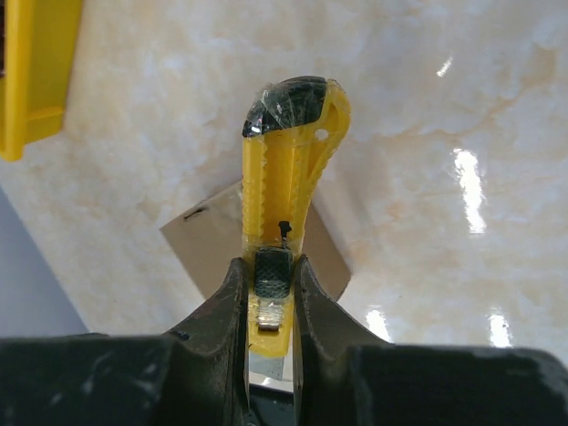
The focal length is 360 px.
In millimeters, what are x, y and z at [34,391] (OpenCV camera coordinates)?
(-22, 16, 31)

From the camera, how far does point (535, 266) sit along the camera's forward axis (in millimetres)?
218

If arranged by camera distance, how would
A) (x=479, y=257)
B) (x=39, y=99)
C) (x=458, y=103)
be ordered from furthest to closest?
(x=39, y=99)
(x=479, y=257)
(x=458, y=103)

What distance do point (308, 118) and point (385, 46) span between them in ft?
0.434

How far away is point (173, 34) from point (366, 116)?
164mm

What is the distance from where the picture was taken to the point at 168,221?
378mm

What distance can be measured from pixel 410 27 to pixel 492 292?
0.579 feet

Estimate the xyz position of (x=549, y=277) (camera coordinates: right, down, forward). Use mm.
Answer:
(164, 40, 217)

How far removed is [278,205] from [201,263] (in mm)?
172

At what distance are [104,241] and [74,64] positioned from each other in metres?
0.218

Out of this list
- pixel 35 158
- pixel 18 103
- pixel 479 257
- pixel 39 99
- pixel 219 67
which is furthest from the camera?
pixel 35 158

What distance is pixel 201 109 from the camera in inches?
11.53

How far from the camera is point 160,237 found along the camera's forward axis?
1.309ft

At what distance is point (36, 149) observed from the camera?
0.447 metres

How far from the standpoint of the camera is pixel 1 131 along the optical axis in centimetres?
37.2

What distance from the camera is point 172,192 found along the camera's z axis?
0.354 m

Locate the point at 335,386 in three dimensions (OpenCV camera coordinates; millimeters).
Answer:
(6, 21, 43)

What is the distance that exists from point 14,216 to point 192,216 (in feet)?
1.667

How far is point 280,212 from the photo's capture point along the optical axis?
12.5cm

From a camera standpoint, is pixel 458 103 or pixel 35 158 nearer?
pixel 458 103

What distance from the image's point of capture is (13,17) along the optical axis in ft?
0.849

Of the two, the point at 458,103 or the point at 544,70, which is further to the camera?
the point at 458,103

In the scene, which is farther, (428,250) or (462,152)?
(428,250)
